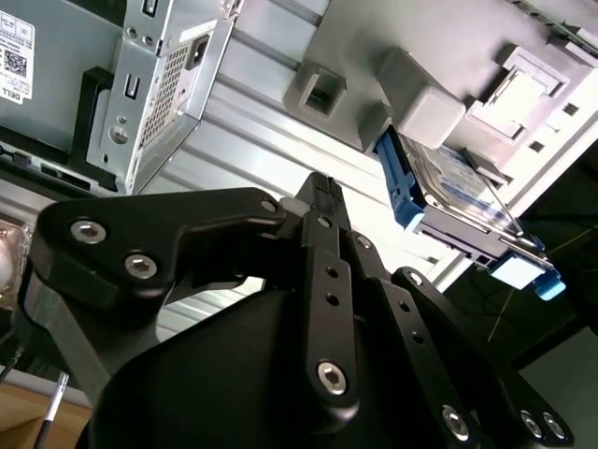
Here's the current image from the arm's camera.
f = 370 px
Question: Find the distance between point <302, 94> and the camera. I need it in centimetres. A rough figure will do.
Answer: 30 cm or so.

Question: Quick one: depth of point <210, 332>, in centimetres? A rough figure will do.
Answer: It's 7 cm away.

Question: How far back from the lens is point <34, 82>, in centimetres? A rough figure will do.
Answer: It's 18 cm away.

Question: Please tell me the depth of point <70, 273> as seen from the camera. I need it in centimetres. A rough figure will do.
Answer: Estimated at 7 cm.

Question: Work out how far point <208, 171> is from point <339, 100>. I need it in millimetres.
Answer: The distance is about 160 mm.

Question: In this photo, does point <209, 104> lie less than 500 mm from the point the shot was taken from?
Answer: Yes.

